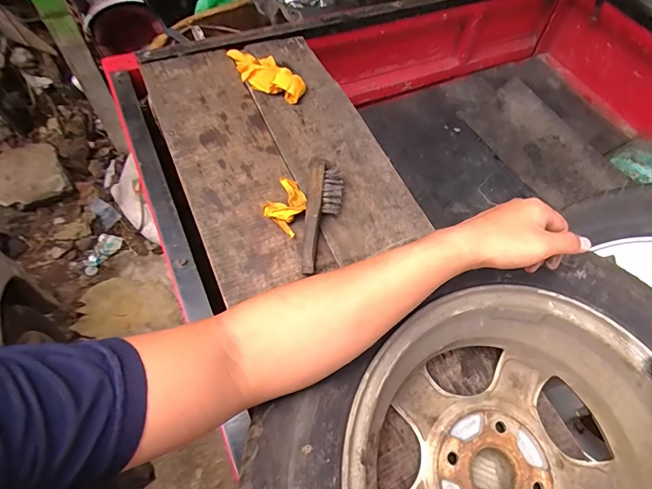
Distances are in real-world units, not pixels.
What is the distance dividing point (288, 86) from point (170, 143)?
22.7 cm

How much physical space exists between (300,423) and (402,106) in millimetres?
1073

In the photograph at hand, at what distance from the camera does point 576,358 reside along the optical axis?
1.427 ft

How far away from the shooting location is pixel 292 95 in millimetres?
741

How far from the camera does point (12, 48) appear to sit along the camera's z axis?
137.5 cm

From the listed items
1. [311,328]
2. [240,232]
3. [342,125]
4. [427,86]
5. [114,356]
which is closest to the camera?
[114,356]

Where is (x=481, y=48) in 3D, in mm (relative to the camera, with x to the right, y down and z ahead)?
(519, -649, 1270)

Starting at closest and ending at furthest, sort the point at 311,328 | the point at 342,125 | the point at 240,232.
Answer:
the point at 311,328 → the point at 240,232 → the point at 342,125

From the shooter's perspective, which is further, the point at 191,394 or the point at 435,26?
the point at 435,26

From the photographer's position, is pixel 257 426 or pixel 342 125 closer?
pixel 257 426

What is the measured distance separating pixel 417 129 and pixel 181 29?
77.0 cm

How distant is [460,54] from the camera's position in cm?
126.1

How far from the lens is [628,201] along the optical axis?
0.594 meters

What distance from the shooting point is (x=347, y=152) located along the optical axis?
703 mm

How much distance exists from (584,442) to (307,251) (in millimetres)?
548

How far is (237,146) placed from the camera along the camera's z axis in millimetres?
695

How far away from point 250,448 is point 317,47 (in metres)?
0.966

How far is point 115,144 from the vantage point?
1.566 meters

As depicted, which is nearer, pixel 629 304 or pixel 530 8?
pixel 629 304

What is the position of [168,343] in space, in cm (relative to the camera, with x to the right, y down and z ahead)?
(-11.4, 7.3, 30.4)

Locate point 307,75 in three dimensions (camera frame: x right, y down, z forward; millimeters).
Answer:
(-33, -331, 786)

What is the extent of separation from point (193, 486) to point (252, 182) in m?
1.019

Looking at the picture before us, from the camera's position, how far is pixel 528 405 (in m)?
0.474
